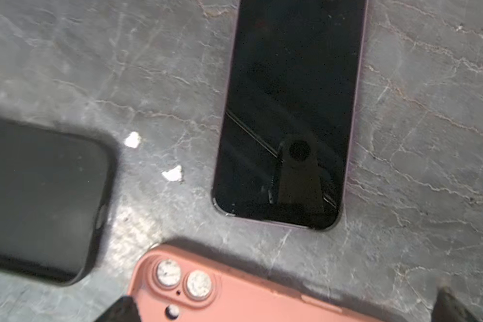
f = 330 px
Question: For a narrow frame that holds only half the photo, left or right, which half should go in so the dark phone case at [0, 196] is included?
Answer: Left.

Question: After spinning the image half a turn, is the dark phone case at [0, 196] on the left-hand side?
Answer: No.

